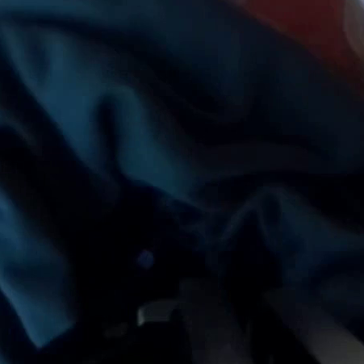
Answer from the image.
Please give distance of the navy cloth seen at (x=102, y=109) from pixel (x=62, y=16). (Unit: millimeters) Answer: 25 millimeters
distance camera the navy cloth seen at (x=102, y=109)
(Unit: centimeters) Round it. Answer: 14 centimeters
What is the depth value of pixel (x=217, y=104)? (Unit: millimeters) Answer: 143 millimeters
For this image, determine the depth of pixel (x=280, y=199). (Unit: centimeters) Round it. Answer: 13 centimeters
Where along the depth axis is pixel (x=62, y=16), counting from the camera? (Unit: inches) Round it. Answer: 6 inches
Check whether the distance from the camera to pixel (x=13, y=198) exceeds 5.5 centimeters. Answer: Yes
